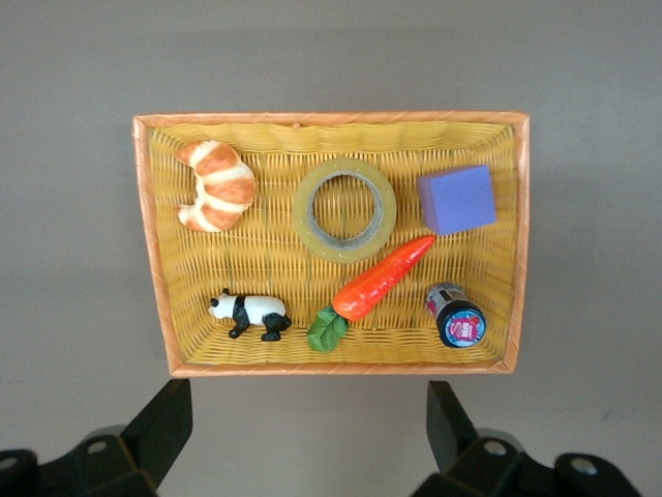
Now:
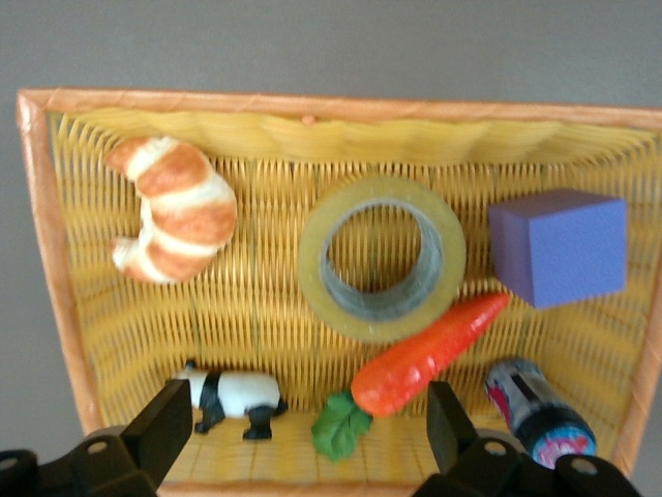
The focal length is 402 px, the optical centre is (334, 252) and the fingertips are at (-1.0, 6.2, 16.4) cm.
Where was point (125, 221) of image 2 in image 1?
[185, 195]
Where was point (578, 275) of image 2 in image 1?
[464, 214]
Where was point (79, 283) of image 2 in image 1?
[160, 230]
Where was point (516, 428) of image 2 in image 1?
[437, 317]
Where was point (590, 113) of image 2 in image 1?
[461, 114]
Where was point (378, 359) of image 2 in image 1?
[350, 283]
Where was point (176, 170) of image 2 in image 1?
[219, 158]
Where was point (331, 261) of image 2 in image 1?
[317, 218]
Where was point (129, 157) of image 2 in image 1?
[191, 152]
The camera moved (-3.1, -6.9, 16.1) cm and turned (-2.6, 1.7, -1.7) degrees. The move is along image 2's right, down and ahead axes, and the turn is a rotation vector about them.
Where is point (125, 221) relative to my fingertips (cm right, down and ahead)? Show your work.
Match in image 1: (185, 195)
Lens distortion: small
Corrected for the turn = (185, 195) rotated by (2.6, -1.7, 1.7) degrees = (172, 171)
Parallax in y = 171 - 221 = -50 px
Pixels from centre = 171 - 252 = -81 px
Depth = (focal length × move down - pixels from centre × move ahead) / parallax = (402 × (-6.9) - (-81) × 16.1) / (-50) = (-2773.8 - (-1304.1)) / (-50) = -1469.7 / (-50) = 29.4 cm
Right of the camera = (x - centre x) × depth / focal length = (125 - 334) × 29.4 / 402 = -15.3 cm
Down from the camera = (y - centre y) × depth / focal length = (221 - 252) × 29.4 / 402 = -2.3 cm
Offset = (right, down, depth) - fingertips = (-15.3, -2.3, 29.4) - (-1.0, 6.2, 16.4) = (-14.3, -8.5, 13.0) cm
Between the fingers? no
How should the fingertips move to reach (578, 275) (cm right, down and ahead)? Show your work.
Match in image 1: (464, 214)
Lens distortion: small
Corrected for the turn = (464, 214) rotated by (2.6, -1.7, 1.7) degrees = (453, 200)
Parallax in x = 453 - 578 = -125 px
Pixels from centre = 453 - 334 = 119 px
Depth = (focal length × move right - pixels from centre × move ahead) / parallax = (402 × (-3.1) - 119 × 16.1) / (-125) = (-1246.2 - 1915.9) / (-125) = -3162.1 / (-125) = 25.3 cm
Right of the camera ≈ 15.5 cm
Down from the camera ≈ 1.5 cm
Offset = (right, down, depth) - fingertips = (15.5, 1.5, 25.3) - (-1.0, 6.2, 16.4) = (16.5, -4.7, 8.9) cm
Between the fingers? no
